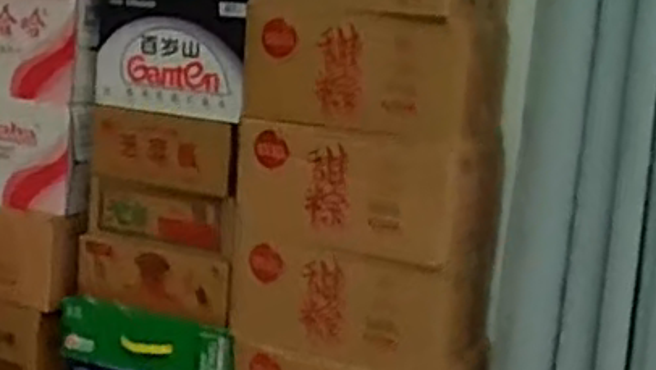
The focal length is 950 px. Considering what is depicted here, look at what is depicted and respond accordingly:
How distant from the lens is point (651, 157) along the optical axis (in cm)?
141.5

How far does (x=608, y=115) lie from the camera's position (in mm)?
1455

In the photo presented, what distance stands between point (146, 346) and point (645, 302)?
896 millimetres

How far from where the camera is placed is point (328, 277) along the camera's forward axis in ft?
5.197

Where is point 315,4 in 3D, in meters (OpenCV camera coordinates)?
(-0.019, -0.291, 1.529)

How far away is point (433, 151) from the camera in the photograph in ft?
4.889

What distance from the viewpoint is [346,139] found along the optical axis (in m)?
1.547

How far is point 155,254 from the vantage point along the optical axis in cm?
178.9

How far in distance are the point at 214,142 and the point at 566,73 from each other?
2.060 ft

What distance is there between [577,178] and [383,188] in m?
0.309

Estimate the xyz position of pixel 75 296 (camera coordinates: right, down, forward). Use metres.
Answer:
(-0.480, 0.212, 1.850)

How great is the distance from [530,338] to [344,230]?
36.0 centimetres

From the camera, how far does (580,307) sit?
1.514 metres

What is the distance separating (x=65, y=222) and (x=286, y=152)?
0.524 m

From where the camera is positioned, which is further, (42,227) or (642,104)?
(42,227)

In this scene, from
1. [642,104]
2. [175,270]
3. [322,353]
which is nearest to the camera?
[642,104]

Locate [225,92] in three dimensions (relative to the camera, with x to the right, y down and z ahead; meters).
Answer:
(-0.180, -0.162, 1.684)

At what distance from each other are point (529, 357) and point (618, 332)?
169 mm

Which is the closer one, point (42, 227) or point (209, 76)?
point (209, 76)

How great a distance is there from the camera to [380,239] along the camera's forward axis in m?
1.536

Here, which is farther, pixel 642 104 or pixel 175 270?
pixel 175 270

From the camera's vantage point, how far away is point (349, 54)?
152.5cm

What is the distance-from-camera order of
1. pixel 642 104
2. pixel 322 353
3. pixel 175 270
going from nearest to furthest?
pixel 642 104 < pixel 322 353 < pixel 175 270
